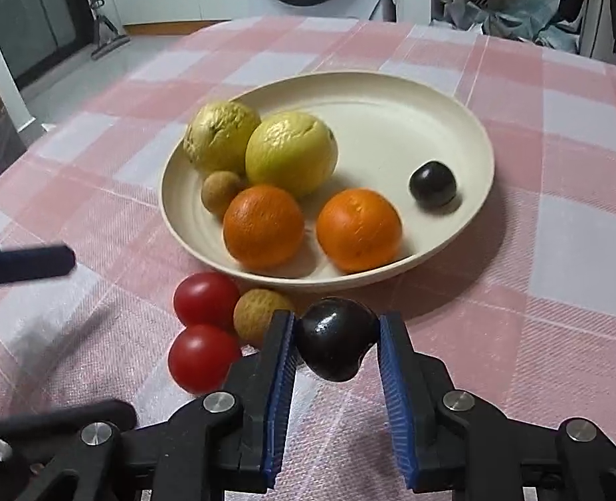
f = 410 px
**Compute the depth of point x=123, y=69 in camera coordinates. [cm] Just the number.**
176.0

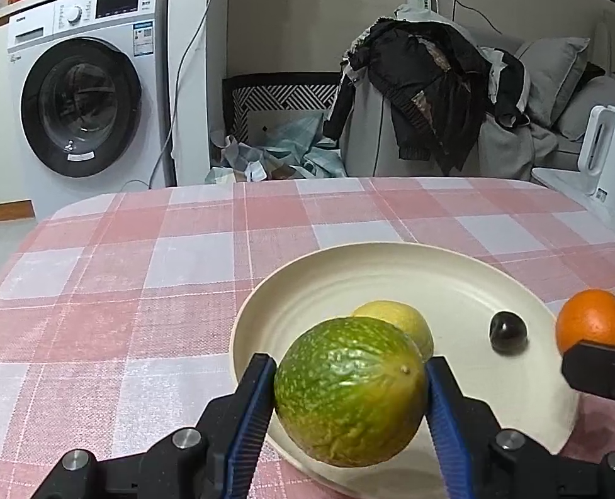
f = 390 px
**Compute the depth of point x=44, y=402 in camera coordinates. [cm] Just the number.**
17.8

